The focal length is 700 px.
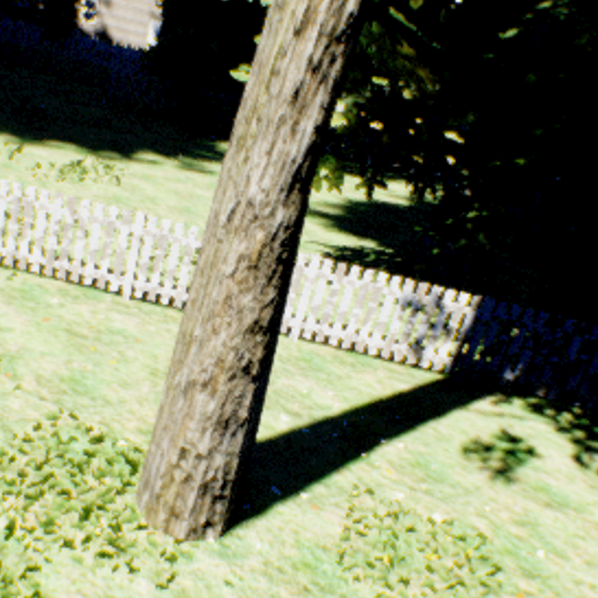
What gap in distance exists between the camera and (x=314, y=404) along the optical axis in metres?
8.65

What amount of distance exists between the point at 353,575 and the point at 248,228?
316 centimetres

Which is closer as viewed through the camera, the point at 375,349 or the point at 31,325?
the point at 31,325

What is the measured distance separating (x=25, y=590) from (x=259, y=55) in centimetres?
415

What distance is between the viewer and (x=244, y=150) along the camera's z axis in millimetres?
4884

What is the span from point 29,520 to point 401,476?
3.93m

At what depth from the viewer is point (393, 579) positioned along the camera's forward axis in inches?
242

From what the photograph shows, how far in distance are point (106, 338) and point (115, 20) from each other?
46.8 meters

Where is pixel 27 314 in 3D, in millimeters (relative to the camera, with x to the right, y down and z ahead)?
(-3533, 199, 8773)

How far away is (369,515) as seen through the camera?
6.89 m

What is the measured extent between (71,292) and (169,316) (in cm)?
144

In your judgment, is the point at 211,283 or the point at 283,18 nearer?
the point at 283,18

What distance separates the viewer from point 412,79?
10.4 metres

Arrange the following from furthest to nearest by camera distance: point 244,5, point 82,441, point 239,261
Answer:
1. point 244,5
2. point 82,441
3. point 239,261

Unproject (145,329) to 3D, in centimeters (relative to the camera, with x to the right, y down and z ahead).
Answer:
(-210, 41, 928)

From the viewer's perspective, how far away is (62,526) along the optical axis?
220 inches

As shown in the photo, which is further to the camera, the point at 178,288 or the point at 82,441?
the point at 178,288

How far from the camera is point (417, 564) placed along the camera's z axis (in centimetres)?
643

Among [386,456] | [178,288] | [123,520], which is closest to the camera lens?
[123,520]

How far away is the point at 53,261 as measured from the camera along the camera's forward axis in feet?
32.1

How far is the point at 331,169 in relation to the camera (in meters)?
11.6

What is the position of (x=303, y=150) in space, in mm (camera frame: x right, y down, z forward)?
(7, -1027, 4852)

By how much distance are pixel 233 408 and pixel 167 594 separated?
1489 millimetres
